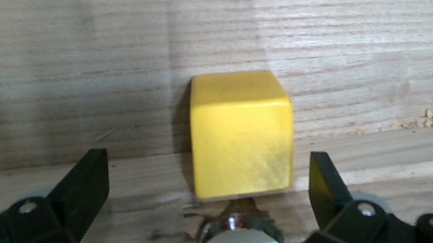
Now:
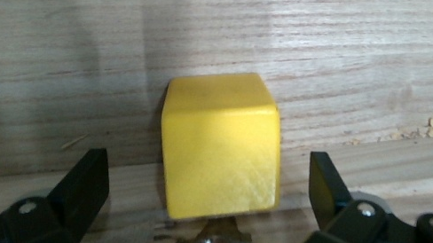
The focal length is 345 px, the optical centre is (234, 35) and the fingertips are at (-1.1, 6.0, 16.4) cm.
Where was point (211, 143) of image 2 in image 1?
[234, 132]
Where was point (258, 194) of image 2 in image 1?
[274, 176]
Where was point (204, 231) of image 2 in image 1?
[227, 209]
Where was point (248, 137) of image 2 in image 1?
[266, 126]
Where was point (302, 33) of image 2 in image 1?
[309, 34]
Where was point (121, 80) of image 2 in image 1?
[148, 78]
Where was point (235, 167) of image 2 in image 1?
[254, 152]
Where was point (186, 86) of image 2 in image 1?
[208, 82]
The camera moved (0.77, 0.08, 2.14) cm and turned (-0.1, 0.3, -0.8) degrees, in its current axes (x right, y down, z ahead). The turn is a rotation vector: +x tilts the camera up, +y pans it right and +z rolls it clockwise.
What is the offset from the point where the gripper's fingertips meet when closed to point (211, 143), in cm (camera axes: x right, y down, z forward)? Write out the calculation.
In image 1: (234, 132)
Lens distortion: small
With the camera's turn undone = (234, 132) rotated by (0.1, -0.3, 0.8) degrees = (231, 131)
Disparity in x = 231 - 211 = 20 px
Pixels from centre = 231 - 234 = -3 px
Depth = (focal length * move right - pixels from centre * move ahead) / disparity = (345 * 0.77 - (-3) * 2.14) / 20 = (265.65 - (-6.42)) / 20 = 272.07 / 20 = 13.6 cm
Right of the camera = (x - centre x) * depth / focal length = (211 - 234) * 13.6 / 345 = -0.9 cm
Down from the camera = (y - centre y) * depth / focal length = (143 - 35) * 13.6 / 345 = 4.3 cm
Offset = (right, down, depth) - fingertips = (-0.9, 4.3, 13.6) - (-1.1, 6.0, 16.4) = (0.2, -1.7, -2.8) cm
Would the fingertips close on that exact spot? no
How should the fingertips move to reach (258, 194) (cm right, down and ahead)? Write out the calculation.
In image 1: (274, 176)
Lens distortion: small
With the camera's turn undone = (274, 176) rotated by (0.1, -0.3, 0.8) degrees = (270, 176)
Disparity in y = 176 - 194 = -18 px
Pixels from centre = 176 - 35 = 141 px
Depth = (focal length * move down - pixels from centre * move ahead) / disparity = (345 * 0.08 - 141 * 2.14) / (-18) = (27.6 - 301.74) / (-18) = -274.14 / (-18) = 15.2 cm
Right of the camera = (x - centre x) * depth / focal length = (258 - 234) * 15.2 / 345 = 1.1 cm
Down from the camera = (y - centre y) * depth / focal length = (194 - 35) * 15.2 / 345 = 7.0 cm
Offset = (right, down, depth) - fingertips = (1.1, 7.0, 15.2) - (-1.1, 6.0, 16.4) = (2.2, 1.0, -1.2) cm
Would the fingertips close on that exact spot? maybe
